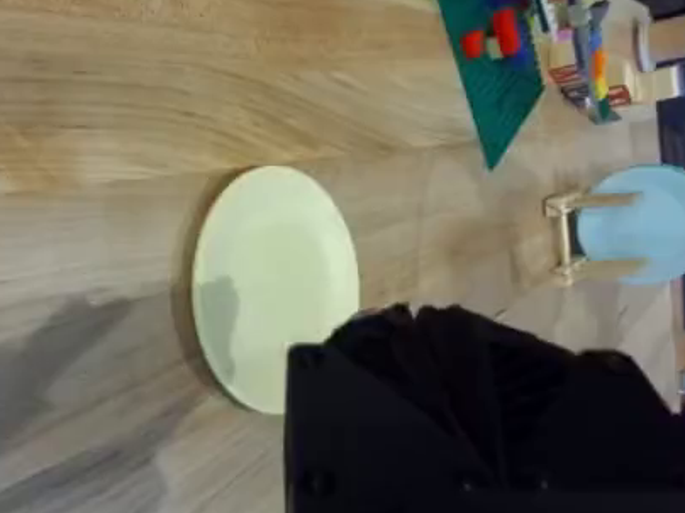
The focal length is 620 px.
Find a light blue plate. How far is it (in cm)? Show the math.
Pixel: (662, 231)
Edges: (647, 166), (647, 283)
Apparent size = 283 − 166 = 117 px
Real size ≈ 11.3 cm
Distance from the camera = focal length × real size ÷ apparent size = 620 × 11.3 ÷ 117 = 59.9 cm
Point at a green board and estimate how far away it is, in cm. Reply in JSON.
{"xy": [504, 87], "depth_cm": 51.1}
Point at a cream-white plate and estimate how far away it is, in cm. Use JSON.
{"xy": [273, 256], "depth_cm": 28.7}
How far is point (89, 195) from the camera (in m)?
0.22
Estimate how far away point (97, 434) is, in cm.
22.1
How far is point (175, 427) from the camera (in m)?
0.25
